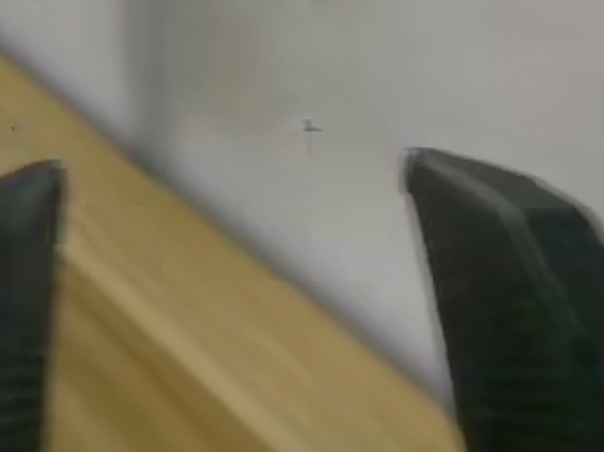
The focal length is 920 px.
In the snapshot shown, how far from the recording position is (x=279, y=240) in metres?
0.38

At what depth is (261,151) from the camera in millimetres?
353

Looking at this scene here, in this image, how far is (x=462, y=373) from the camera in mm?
91

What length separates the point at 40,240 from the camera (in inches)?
3.23

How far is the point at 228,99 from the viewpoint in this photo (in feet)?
1.14

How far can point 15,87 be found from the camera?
42.6 centimetres

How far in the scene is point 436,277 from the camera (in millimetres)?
99

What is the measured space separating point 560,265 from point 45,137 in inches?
14.29

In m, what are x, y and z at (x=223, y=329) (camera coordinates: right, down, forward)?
(-0.031, 0.040, 0.365)

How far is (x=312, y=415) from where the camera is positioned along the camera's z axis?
0.35 m

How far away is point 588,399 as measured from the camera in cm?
6.9

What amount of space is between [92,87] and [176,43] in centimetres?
8.1

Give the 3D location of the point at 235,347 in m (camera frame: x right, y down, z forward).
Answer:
(-0.026, 0.046, 0.361)

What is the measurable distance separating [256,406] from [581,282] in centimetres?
28.1

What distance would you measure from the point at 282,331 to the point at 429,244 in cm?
27.3

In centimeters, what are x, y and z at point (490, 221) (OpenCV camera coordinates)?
(1.6, -0.1, 8.5)
